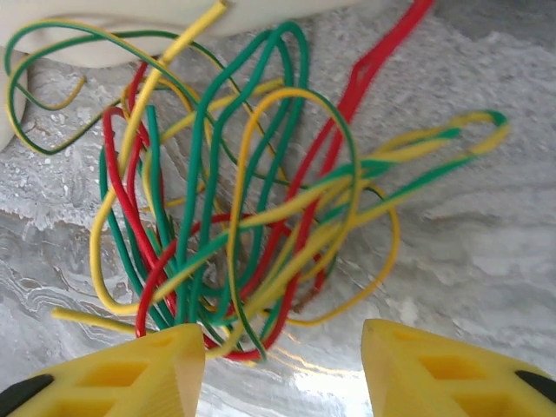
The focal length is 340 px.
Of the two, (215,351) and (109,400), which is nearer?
(109,400)

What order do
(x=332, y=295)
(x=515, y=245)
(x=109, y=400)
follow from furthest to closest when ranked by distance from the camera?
(x=332, y=295)
(x=515, y=245)
(x=109, y=400)

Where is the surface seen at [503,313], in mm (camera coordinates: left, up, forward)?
(-70, -32, 104)

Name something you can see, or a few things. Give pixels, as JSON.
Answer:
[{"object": "cables", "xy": [253, 221]}]

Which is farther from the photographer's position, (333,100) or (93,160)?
(93,160)

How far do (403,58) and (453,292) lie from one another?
7.8 centimetres

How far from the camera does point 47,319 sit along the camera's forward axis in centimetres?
18.2

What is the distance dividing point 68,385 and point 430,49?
129 millimetres

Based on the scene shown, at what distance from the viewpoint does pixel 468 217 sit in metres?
0.106

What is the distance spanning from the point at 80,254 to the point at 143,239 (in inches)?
3.24

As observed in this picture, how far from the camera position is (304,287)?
12.6 centimetres

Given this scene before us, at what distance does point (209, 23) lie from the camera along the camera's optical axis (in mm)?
105

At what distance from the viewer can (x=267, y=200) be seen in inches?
5.13

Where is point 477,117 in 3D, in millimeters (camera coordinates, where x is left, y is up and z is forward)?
(-61, 28, 104)

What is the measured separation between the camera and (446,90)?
10.6 cm

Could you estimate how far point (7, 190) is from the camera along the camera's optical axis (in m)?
0.187

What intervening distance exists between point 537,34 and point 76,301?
8.54 inches

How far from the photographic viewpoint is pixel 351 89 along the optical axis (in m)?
0.115
